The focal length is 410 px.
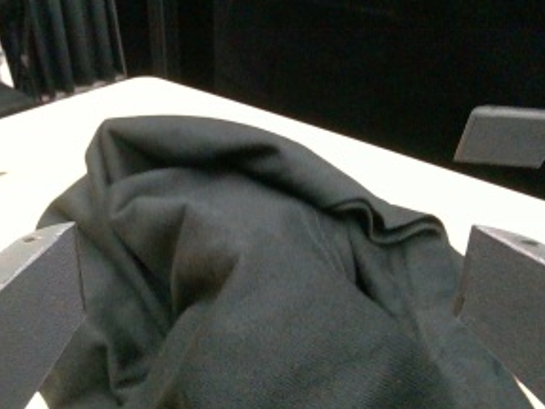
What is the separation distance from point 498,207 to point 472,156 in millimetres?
152

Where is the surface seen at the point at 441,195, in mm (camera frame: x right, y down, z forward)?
(131, -6, 335)

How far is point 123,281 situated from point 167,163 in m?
0.056

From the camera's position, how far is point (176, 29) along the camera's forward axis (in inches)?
57.46

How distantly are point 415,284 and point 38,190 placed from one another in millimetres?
271

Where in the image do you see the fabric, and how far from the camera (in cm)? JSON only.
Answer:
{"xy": [277, 298], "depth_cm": 10.3}

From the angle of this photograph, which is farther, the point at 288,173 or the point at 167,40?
the point at 167,40

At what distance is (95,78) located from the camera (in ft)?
7.919

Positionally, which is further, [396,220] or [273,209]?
[396,220]

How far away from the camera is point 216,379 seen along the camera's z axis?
91mm

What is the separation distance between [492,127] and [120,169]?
0.169 metres

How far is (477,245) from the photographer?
0.313 feet

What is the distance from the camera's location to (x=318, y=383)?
0.095 meters

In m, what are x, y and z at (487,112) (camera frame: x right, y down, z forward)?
(0.094, -0.040, 0.190)

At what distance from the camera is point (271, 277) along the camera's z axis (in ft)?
0.350

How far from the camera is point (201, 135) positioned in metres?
0.181

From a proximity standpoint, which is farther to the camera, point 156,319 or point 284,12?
point 284,12

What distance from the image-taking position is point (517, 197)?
34.0 cm
